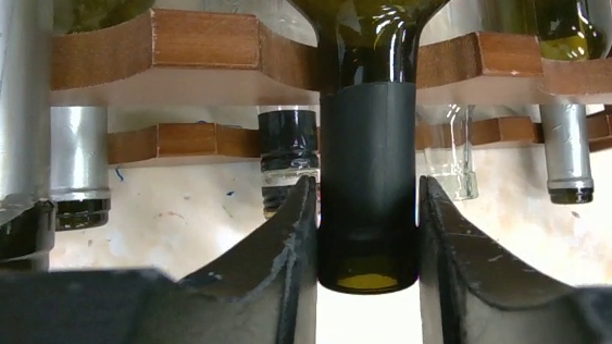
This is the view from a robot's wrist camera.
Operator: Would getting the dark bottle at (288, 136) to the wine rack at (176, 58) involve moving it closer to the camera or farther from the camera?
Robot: closer
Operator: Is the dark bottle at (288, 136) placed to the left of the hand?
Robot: yes
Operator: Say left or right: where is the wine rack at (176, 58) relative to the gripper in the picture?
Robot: left
